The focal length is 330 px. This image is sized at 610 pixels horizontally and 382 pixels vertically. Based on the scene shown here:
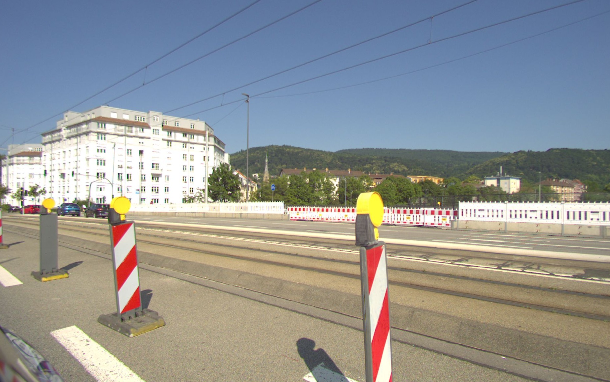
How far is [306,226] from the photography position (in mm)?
20476

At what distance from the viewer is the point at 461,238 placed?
13.1 m

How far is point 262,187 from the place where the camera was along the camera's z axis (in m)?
76.8

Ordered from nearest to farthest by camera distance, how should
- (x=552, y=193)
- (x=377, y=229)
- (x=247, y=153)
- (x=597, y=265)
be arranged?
(x=597, y=265)
(x=377, y=229)
(x=552, y=193)
(x=247, y=153)

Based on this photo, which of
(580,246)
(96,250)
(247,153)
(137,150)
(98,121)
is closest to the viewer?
(96,250)

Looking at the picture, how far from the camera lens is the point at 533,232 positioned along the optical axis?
1556 cm

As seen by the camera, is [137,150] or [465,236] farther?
[137,150]

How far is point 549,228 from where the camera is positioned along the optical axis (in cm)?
1521

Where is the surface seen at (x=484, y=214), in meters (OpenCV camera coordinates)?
(9.09, 1.16, 17.00)

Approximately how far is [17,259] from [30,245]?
11.0ft

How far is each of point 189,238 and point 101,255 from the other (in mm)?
3008

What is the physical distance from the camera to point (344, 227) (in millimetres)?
19500

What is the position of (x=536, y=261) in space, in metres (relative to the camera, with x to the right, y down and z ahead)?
(4.64, 1.38, 6.77)

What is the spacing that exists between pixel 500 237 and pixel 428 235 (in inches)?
111

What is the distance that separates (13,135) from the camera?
2529 centimetres

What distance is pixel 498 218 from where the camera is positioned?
16634mm

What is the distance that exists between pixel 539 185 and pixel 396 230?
8.24 m

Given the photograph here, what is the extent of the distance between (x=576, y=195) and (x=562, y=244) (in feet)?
42.8

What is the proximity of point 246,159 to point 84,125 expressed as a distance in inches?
2394

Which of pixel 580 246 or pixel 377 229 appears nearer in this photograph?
pixel 580 246

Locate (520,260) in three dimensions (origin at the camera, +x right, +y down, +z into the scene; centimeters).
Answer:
(443, 138, 693)

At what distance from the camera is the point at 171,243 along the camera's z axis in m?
9.83
